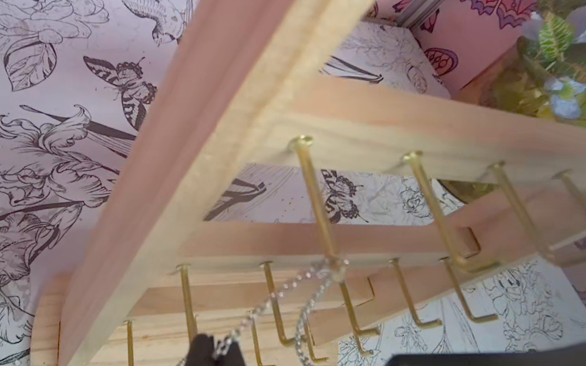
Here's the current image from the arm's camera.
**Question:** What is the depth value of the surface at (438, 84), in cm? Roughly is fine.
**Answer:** 75 centimetres.

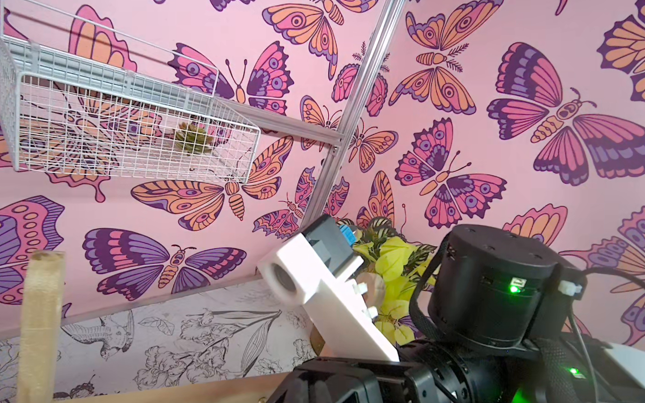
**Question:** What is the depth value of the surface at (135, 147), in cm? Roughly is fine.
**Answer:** 50 centimetres.

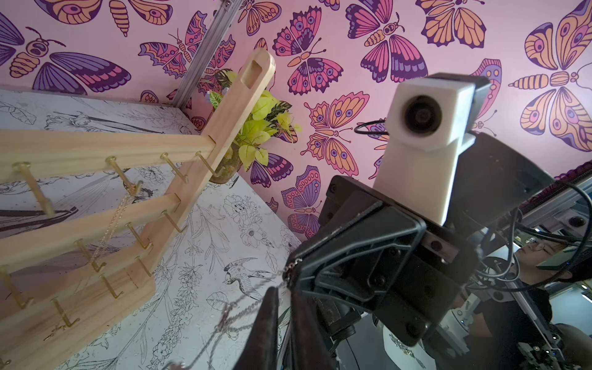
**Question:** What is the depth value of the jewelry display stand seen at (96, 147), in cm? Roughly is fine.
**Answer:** 13 centimetres.

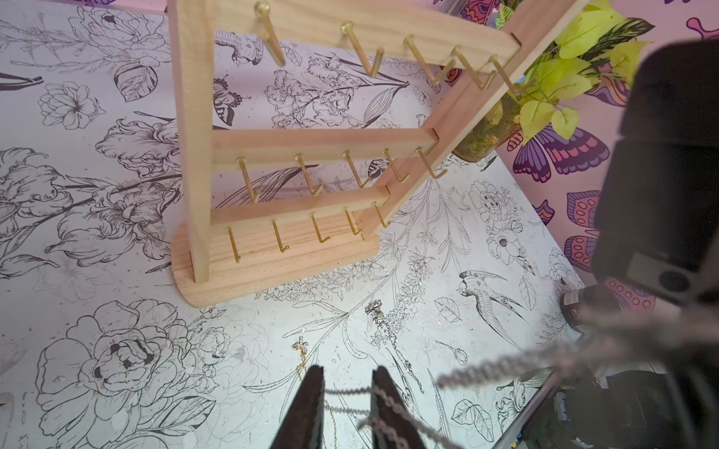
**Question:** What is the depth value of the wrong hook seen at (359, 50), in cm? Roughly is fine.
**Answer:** 13 centimetres.

